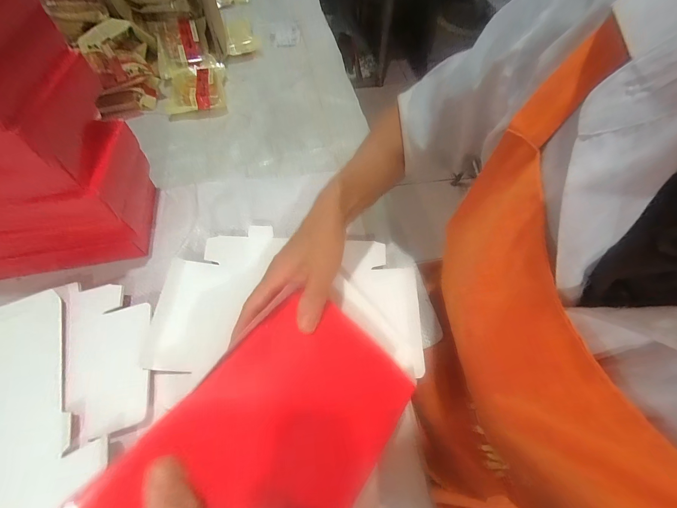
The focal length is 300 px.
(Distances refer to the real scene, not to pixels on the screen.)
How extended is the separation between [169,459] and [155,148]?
0.536m

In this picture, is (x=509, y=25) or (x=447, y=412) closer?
(x=509, y=25)

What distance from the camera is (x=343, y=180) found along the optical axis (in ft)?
0.935

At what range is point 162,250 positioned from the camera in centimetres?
41.5

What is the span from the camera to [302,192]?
0.477m

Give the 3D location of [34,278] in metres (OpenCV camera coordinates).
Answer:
(-0.396, 0.032, 0.389)

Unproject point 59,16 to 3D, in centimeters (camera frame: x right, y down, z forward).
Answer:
(-49.4, -42.0, 52.8)

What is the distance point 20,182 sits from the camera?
11.27 inches

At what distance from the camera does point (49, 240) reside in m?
0.353

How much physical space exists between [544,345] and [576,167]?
8.8 cm

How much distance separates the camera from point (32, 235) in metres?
0.342

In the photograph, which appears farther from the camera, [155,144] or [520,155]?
[155,144]

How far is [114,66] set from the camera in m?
0.517

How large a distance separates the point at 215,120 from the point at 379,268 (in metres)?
0.446

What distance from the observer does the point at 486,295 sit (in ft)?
0.682

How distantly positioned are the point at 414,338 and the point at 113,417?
0.311 metres

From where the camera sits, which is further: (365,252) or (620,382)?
(365,252)

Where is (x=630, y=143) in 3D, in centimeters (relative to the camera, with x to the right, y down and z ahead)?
(11.8, -4.4, 12.1)

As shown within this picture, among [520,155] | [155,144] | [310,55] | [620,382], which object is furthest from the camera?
[310,55]

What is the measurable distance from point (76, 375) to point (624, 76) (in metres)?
0.479

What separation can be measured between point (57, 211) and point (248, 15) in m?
0.839

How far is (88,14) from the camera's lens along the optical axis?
548mm

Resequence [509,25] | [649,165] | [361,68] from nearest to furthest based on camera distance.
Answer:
[649,165]
[509,25]
[361,68]
